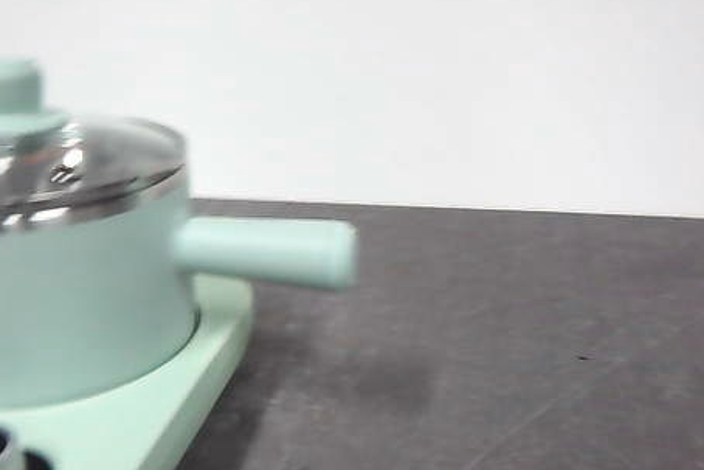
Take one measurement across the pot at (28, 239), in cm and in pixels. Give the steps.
Physical span ~ 14.7 cm
Edges: (19, 61), (152, 368)
Span in pixels = sqrt((152 - 19)**2 + (368 - 61)**2) = 335 px
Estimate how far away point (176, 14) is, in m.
0.69
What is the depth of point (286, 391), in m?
0.41
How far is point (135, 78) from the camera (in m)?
0.73
